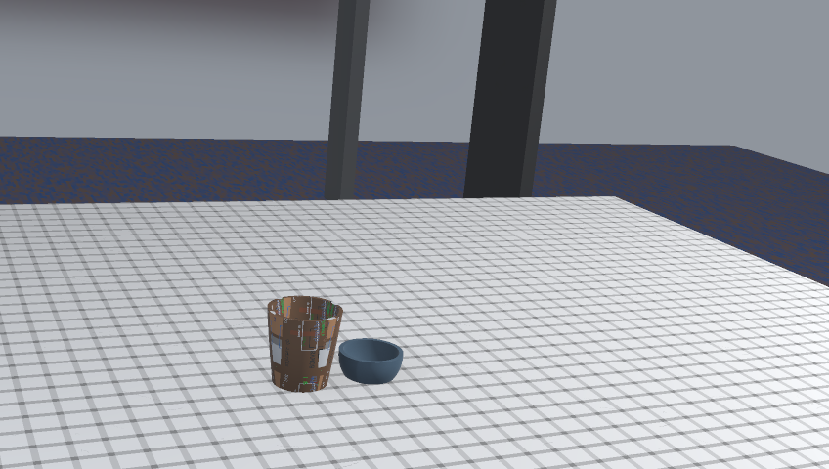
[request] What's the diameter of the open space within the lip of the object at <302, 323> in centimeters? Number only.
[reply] 5.2
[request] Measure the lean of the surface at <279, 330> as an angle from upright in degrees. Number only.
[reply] 7
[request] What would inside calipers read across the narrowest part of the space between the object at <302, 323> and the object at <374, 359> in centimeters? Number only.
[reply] 0.9
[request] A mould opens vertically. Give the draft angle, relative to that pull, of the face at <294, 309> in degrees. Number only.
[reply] 6
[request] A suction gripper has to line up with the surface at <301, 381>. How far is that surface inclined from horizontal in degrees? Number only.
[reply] 82
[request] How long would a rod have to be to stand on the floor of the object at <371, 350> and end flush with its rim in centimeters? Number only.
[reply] 1.7
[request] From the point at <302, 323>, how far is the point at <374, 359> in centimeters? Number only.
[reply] 10.6
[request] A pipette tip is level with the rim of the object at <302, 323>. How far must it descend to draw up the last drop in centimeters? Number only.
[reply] 5.7
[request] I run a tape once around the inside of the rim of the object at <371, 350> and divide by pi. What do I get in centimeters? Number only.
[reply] 4.5
